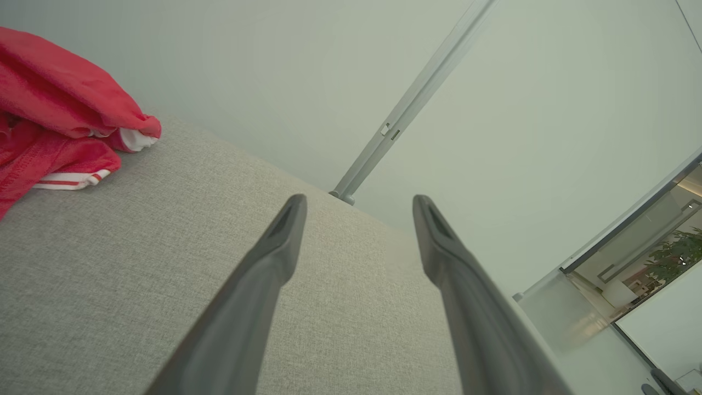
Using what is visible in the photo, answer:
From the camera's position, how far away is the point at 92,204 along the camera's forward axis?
218 millimetres

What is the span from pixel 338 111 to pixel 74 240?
1.983 ft

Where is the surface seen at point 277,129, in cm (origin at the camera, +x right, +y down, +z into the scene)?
(-20.0, -16.5, 72.1)

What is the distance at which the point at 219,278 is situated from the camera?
0.779ft

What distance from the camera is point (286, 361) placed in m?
0.219

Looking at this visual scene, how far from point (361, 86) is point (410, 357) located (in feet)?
1.977

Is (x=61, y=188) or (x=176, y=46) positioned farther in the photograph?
(x=176, y=46)

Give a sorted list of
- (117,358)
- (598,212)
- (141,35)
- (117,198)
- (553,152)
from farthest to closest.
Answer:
(598,212), (553,152), (141,35), (117,198), (117,358)

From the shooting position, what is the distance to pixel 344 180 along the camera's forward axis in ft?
2.698

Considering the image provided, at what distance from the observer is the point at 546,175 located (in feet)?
2.929

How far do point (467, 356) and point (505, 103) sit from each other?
860 millimetres

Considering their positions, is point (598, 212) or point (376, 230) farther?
point (598, 212)

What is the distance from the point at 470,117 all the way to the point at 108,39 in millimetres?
924

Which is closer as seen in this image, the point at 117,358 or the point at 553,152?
the point at 117,358

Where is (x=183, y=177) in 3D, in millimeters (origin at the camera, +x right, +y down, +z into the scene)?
(-193, -14, 304)

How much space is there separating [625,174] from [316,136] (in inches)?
43.41

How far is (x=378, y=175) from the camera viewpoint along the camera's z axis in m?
0.834

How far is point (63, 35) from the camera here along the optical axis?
56.0cm

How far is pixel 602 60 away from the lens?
721 mm

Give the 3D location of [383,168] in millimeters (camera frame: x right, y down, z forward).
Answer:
(98, -66, 824)

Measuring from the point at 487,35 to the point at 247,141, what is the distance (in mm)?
682

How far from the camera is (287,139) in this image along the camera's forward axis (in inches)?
29.05

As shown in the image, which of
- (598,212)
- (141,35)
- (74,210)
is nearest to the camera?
(74,210)
